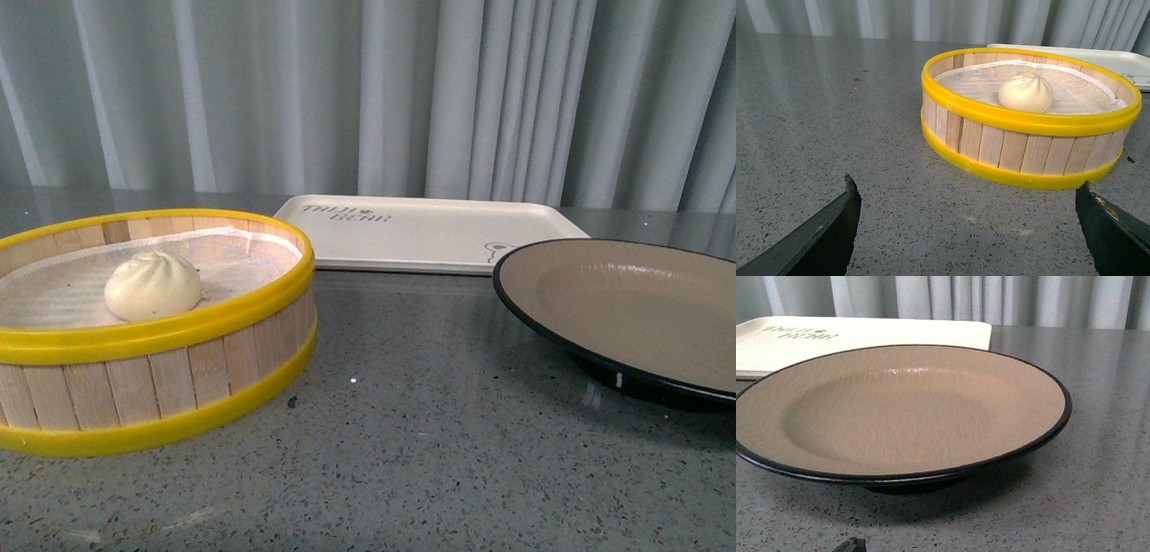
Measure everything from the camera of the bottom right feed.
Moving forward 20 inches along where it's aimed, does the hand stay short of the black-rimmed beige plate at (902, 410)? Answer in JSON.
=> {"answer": false}
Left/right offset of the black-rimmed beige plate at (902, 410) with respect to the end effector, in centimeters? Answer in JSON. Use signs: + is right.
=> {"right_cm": -7}
